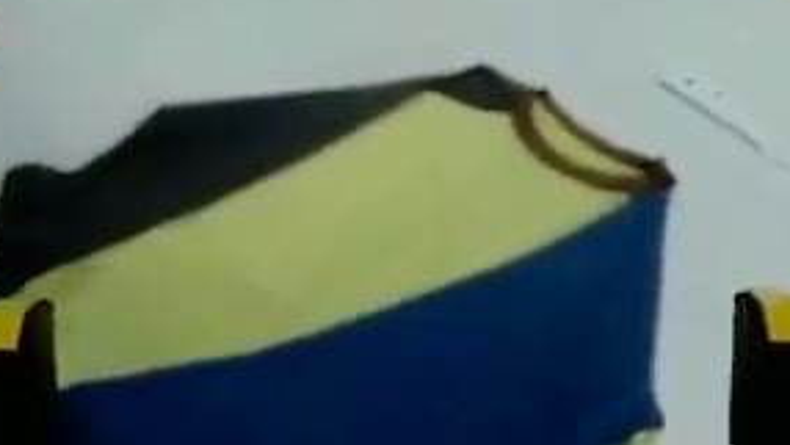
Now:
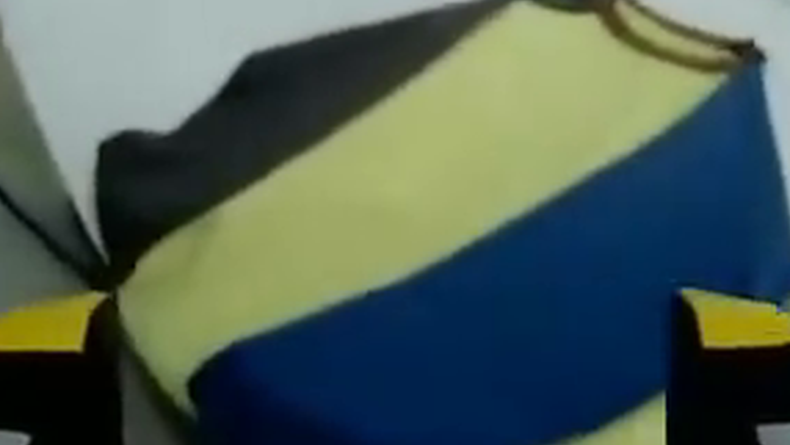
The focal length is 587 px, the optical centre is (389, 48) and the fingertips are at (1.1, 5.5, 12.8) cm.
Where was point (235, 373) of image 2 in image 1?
[81, 413]
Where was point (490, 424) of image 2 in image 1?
out of view
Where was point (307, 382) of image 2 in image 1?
[143, 433]
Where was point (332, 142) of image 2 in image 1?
[218, 207]
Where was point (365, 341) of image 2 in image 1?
[203, 405]
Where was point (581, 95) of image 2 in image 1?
[471, 197]
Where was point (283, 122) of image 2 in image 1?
[177, 180]
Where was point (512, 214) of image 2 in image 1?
[373, 306]
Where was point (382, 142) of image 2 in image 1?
[264, 215]
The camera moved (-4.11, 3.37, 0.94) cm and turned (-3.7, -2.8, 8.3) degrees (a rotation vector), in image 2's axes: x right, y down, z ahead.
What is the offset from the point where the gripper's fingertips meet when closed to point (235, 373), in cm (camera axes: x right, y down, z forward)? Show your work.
Same point in image 1: (81, 413)
Lens distortion: too large to triangulate
Estimated depth ≈ 20.8 cm
Right of the camera ≈ -6.3 cm
Down from the camera ≈ 13.3 cm
From the fingertips = (right, down, depth) - fingertips = (-6.3, 13.3, 20.8) - (1.1, 5.5, 12.8) = (-7.4, 7.8, 8.0) cm
Would the fingertips close on that exact spot? no
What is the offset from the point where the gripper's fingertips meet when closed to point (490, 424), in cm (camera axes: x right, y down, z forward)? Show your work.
Same point in image 1: out of view, so can't triangulate
Estimated depth ≈ 19.8 cm
Right of the camera ≈ 4.0 cm
Down from the camera ≈ 15.1 cm
From the fingertips = (right, down, depth) - fingertips = (4.0, 15.1, 19.8) - (1.1, 5.5, 12.8) = (2.9, 9.6, 7.0) cm
Would the fingertips close on that exact spot? no
